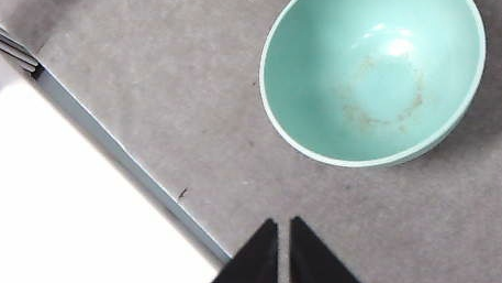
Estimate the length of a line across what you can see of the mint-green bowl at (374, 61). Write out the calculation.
Actual size ≈ 12.0 cm
Edge pixels: (261, 62), (483, 62)
Apparent size = 483 - 261 = 222 px
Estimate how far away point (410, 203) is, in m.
0.282
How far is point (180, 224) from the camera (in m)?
0.339
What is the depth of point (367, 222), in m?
0.288
